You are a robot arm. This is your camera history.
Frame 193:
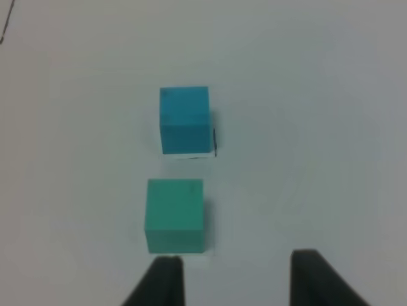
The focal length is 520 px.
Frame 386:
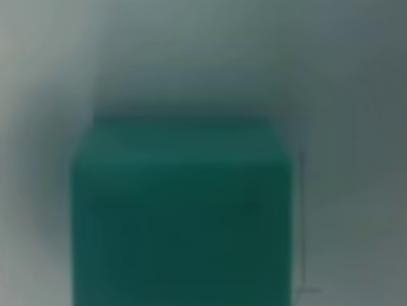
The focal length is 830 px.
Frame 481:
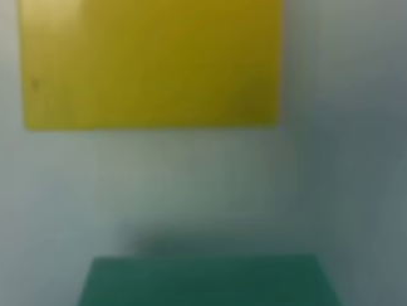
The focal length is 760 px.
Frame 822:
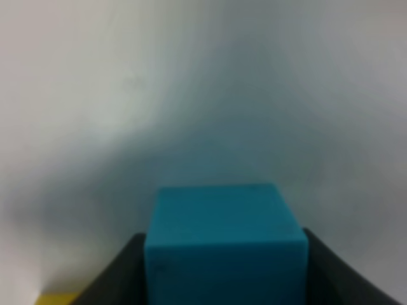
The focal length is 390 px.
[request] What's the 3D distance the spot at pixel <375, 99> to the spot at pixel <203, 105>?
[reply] 0.055 meters
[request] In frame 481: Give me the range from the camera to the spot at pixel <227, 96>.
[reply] 0.122 meters
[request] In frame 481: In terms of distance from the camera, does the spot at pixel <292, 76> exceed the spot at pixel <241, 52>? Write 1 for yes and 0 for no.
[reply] 1
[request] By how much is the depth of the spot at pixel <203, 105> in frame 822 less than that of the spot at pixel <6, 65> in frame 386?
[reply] 0.058 meters
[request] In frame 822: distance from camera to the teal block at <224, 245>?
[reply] 0.097 meters
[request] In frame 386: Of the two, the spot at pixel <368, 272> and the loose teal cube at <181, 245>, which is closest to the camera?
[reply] the loose teal cube at <181, 245>
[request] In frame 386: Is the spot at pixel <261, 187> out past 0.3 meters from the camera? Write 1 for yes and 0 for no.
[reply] 0
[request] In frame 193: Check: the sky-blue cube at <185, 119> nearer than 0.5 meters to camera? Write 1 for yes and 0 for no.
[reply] 1
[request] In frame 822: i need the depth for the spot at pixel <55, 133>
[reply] 0.123 meters
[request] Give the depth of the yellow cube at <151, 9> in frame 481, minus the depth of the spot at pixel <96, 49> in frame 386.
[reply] -0.063 meters
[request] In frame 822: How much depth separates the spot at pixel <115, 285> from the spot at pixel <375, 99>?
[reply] 0.038 meters
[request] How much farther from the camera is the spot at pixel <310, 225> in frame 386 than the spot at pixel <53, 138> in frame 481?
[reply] 0.035 meters
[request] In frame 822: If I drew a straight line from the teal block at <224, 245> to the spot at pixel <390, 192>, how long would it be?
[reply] 0.069 meters
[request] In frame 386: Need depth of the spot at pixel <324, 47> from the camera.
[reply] 0.184 meters
